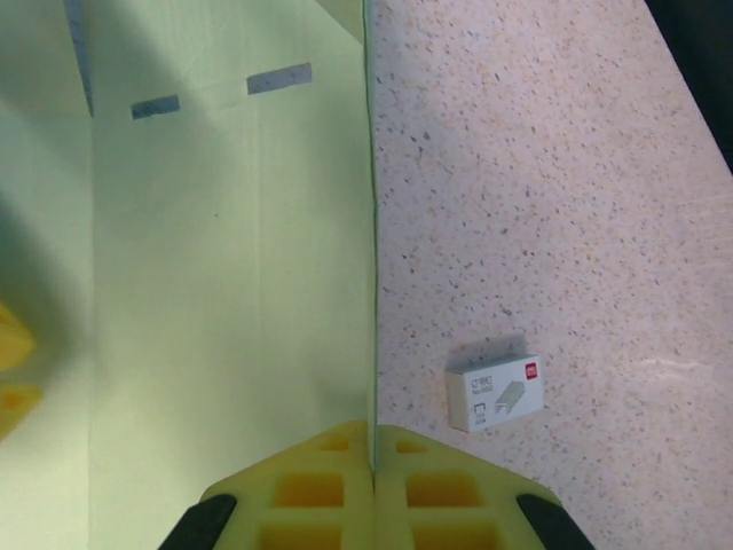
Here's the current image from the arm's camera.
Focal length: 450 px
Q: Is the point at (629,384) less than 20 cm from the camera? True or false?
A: False.
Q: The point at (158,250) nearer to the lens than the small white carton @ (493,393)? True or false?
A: True.
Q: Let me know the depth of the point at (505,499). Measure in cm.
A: Roughly 6.2 cm.
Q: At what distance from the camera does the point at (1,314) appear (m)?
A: Roughly 0.134 m.
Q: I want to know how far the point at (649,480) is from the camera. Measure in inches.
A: Roughly 12.5 in.
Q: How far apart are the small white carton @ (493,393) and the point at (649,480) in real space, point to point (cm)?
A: Roughly 18.5 cm.
